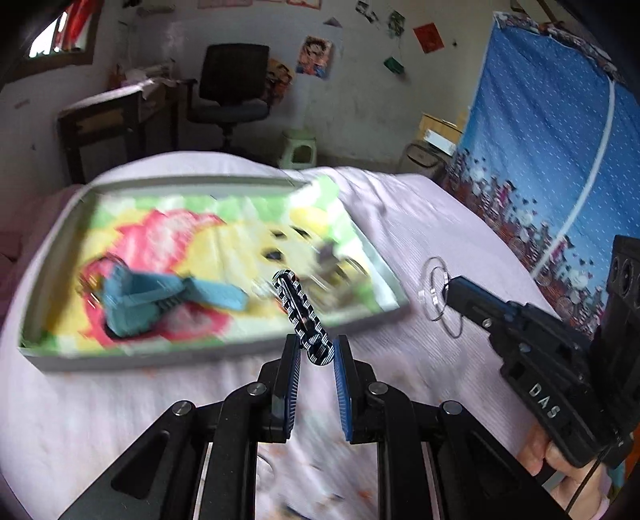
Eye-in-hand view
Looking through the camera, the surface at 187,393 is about 0.5 ft away.
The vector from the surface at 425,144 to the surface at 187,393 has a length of 5.8 ft.
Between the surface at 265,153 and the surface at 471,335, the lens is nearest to the surface at 471,335.
